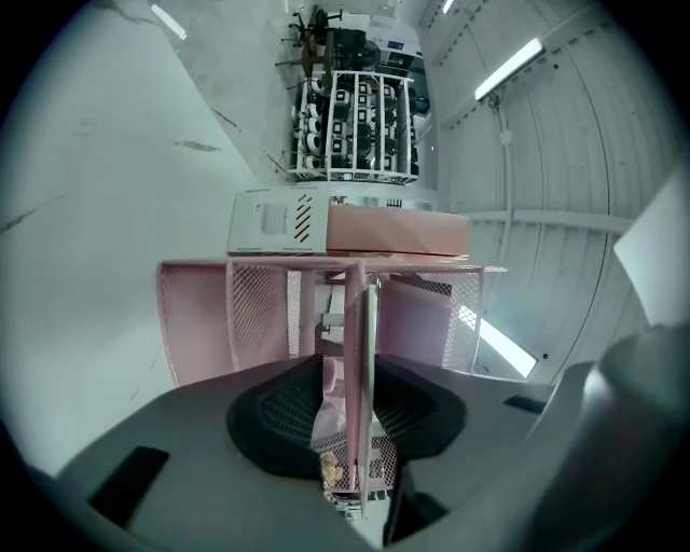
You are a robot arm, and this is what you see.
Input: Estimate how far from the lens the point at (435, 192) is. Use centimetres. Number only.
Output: 265.9
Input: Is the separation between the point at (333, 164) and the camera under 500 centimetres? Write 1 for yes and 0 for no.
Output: 1
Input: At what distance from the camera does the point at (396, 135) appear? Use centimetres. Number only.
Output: 227.4
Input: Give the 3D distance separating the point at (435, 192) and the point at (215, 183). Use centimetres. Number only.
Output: 343.0
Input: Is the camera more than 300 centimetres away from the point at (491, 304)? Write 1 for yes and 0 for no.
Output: 0
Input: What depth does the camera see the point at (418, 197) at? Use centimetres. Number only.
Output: 269.8
